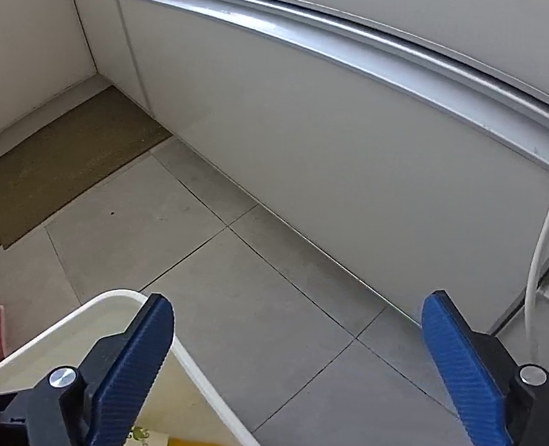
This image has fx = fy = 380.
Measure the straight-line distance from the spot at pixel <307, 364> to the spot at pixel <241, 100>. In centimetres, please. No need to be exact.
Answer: roughly 36 cm
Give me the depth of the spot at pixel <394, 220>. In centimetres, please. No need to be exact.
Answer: roughly 36 cm
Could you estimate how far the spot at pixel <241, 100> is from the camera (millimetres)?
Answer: roughly 444 mm
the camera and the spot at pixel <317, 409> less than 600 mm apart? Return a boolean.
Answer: true
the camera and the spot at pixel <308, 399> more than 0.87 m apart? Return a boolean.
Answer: false
